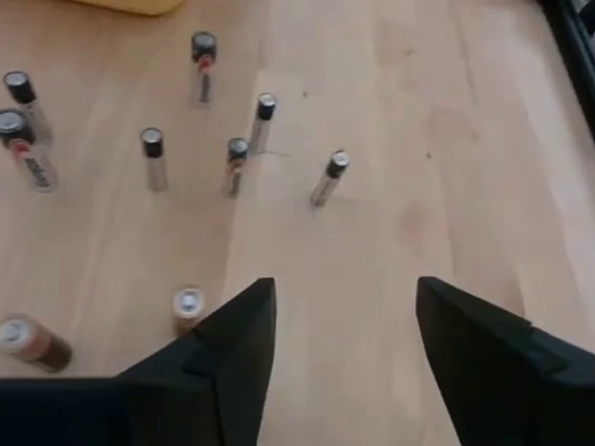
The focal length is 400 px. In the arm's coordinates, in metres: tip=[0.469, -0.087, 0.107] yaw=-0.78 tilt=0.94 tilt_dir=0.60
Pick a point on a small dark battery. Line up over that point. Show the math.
Small dark battery: at (202, 41)
Where the gripper would land: (282, 367)
Error right in the image ≈ -0.059 m
Error up in the image ≈ 0.147 m
Image right, in the arm's axes = (cos(yaw), sin(yaw)) = (cos(-0.78), sin(-0.78)) = (0.711, -0.703)
Image up, in the arm's axes = (-sin(yaw), cos(yaw)) = (0.703, 0.711)
Move = error right × image right + error up × image up = -0.059 × (0.711, -0.703) + 0.147 × (0.703, 0.711) = (0.061, 0.146) m
Target = tip + move = (0.469, -0.087) + (0.061, 0.146) = (0.530, 0.059) m
Length of the move = √(0.061² + 0.146²) = 0.158 m
Lined up before moving (within 0.02 m)? 0.158 ≥ 0.02, so no
